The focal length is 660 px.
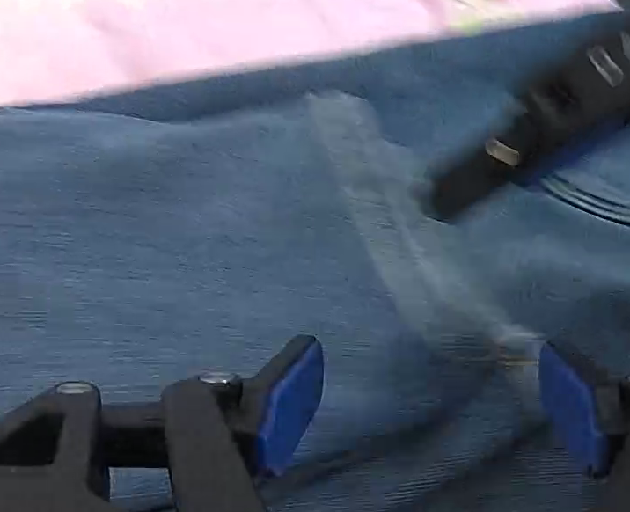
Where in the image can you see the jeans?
(76,258)

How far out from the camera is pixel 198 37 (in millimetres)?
386

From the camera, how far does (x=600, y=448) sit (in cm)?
8.8

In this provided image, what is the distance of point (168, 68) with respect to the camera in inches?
14.31

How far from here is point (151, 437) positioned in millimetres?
96

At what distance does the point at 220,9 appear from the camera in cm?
41.1

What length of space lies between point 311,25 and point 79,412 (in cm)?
35.9

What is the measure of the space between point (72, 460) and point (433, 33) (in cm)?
39.1

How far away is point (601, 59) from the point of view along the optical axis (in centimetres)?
14.8

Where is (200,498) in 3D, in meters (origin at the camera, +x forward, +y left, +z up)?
(0.074, 0.014, -0.029)

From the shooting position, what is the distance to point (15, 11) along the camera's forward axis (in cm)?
39.3

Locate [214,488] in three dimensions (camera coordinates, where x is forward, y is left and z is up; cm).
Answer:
(7.6, 1.3, -2.8)

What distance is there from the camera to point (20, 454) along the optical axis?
8.7 centimetres
